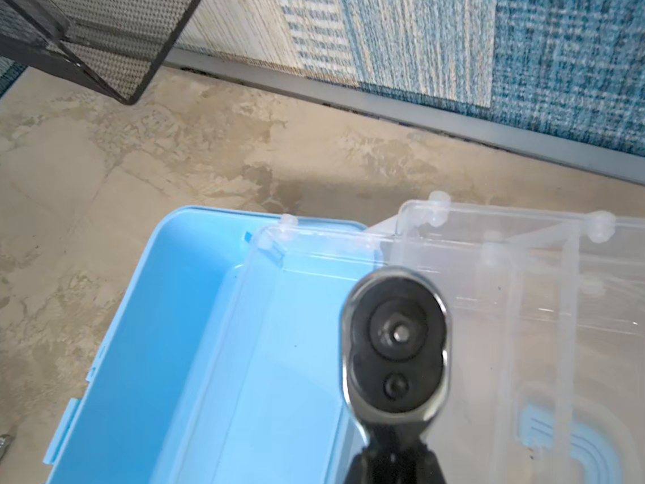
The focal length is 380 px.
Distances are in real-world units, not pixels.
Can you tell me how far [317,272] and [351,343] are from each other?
0.21 m

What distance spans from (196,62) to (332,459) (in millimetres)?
418

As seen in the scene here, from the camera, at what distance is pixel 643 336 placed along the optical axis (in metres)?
0.20

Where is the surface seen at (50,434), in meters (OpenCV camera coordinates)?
(-0.202, 0.139, 0.329)

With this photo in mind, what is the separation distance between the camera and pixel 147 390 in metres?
0.27

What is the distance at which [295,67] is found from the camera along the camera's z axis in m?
0.42

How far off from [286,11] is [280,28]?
23 mm

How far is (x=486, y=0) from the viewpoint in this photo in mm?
247

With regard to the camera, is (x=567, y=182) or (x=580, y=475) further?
(x=567, y=182)

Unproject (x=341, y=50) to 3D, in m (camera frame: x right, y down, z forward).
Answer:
(0.021, -0.163, 0.362)

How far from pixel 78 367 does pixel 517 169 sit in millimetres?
378

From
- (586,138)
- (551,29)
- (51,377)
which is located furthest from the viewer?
(51,377)

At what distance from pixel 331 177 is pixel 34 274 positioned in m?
0.29

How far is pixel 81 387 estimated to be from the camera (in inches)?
13.27

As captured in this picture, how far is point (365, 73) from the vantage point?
368mm

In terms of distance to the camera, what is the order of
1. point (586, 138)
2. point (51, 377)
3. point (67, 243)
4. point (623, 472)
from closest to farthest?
1. point (623, 472)
2. point (586, 138)
3. point (51, 377)
4. point (67, 243)

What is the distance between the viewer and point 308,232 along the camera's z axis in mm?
202

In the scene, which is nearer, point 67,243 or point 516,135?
point 516,135

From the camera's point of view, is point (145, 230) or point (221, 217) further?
point (145, 230)

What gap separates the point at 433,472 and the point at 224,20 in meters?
0.45

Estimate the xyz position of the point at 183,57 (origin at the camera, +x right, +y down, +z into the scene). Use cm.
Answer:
(-15.1, -19.6, 48.7)

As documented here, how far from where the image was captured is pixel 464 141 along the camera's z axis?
0.986 feet

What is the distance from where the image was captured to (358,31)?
1.092 ft
